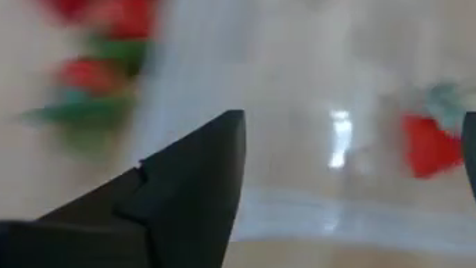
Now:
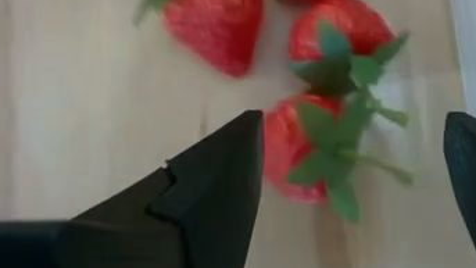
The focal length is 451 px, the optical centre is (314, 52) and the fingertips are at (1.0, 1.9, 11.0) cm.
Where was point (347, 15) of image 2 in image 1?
[123, 12]
